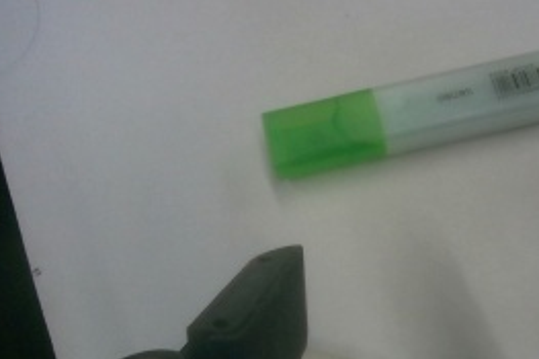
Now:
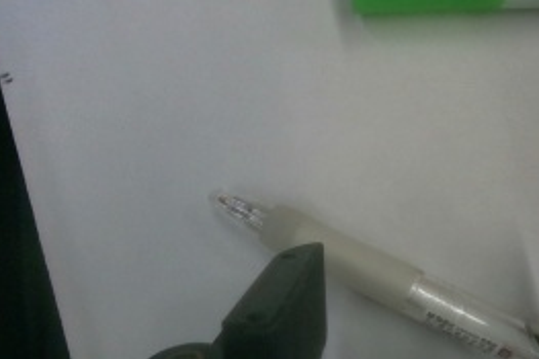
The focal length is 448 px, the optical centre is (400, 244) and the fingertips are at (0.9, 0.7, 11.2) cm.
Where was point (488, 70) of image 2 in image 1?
[390, 199]
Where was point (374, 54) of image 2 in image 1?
[302, 204]
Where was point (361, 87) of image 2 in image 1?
[296, 230]
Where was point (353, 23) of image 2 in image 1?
[283, 186]
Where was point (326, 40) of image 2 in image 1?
[265, 201]
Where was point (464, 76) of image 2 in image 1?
[372, 207]
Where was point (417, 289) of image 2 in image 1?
out of view
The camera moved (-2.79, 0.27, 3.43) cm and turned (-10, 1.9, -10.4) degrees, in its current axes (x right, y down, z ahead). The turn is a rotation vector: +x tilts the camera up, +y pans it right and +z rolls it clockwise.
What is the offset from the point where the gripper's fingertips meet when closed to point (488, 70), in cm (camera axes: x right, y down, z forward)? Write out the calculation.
Same point in image 1: (390, 199)
Lens distortion: small
With the camera's turn undone = (390, 199) rotated by (10, -1.9, 10.4) degrees = (390, 116)
Disparity in x = 390 − 488 = -98 px
Pixels from centre = 390 − 400 = -10 px
Depth = (focal length × move right − pixels from centre × move ahead) / disparity = (448 × (-2.79) − (-10) × 3.43) / (-98) = (-1249.92 − (-34.3)) / (-98) = -1215.62 / (-98) = 12.4 cm
Right of the camera = (x − centre x) × depth / focal length = (488 − 400) × 12.4 / 448 = 2.4 cm
Down from the camera = (y − centre y) × depth / focal length = (70 − 244) × 12.4 / 448 = -4.8 cm
Offset = (right, down, depth) − fingertips = (2.4, -4.8, 12.4) − (0.9, 0.7, 11.2) = (1.5, -5.5, 1.2) cm
Is that point where the fingertips would close? no
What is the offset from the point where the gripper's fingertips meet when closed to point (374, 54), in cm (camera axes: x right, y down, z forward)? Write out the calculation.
Same point in image 1: (302, 204)
Lens distortion: small
With the camera's turn undone = (302, 204) rotated by (10, -1.9, 10.4) degrees = (299, 103)
Disparity in x = 299 − 374 = -75 px
Pixels from centre = 299 − 400 = -101 px
Depth = (focal length × move right − pixels from centre × move ahead) / disparity = (448 × (-2.79) − (-101) × 3.43) / (-75) = (-1249.92 − (-346.43)) / (-75) = -903.49 / (-75) = 12.0 cm
Right of the camera = (x − centre x) × depth / focal length = (374 − 400) × 12.0 / 448 = -0.7 cm
Down from the camera = (y − centre y) × depth / focal length = (54 − 244) × 12.0 / 448 = -5.1 cm
Offset = (right, down, depth) − fingertips = (-0.7, -5.1, 12.0) − (0.9, 0.7, 11.2) = (-1.6, -5.8, 0.8) cm
Is that point where the fingertips would close? no
